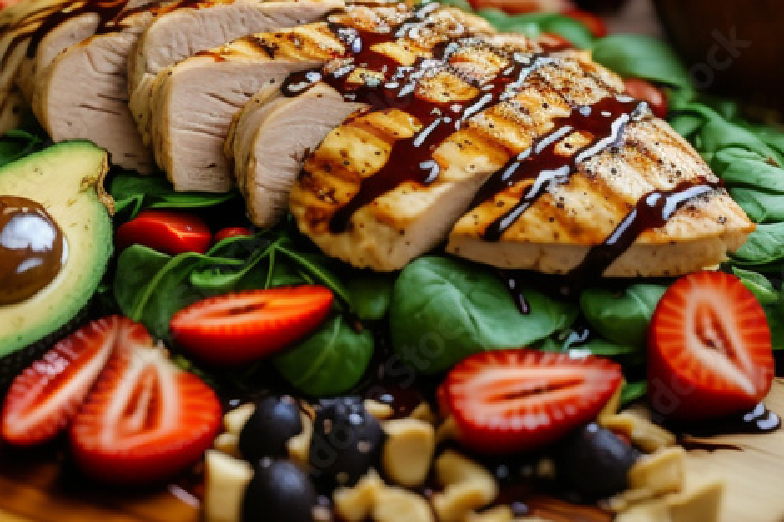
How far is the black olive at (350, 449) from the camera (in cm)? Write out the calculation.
Edges: (346, 396), (346, 485)
Actual size ≈ 2.2 cm
Size in the image = 485 − 396 = 89 px
Focal length ≈ 2810 px
Depth = focal length × actual size / size in the image = 2810 × 2.2 / 89 = 69.5 cm
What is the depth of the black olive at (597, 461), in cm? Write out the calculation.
Edges: (558, 445), (628, 485)
Actual size ≈ 2.0 cm
Size in the image = √((628 − 558)² + (485 − 445)²) = 81 px
Depth = focal length × actual size / size in the image = 2810 × 2.0 / 81 = 69.4 cm
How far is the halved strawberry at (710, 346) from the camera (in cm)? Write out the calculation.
Edges: (710, 270), (710, 420)
Actual size ≈ 3.9 cm
Size in the image = 420 − 270 = 150 px
Depth = focal length × actual size / size in the image = 2810 × 3.9 / 150 = 73.1 cm
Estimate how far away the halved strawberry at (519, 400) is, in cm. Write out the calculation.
Edges: (438, 401), (624, 380)
Actual size ≈ 4.7 cm
Size in the image = √((624 − 438)² + (401 − 380)²) = 187 px
Depth = focal length × actual size / size in the image = 2810 × 4.7 / 187 = 70.6 cm
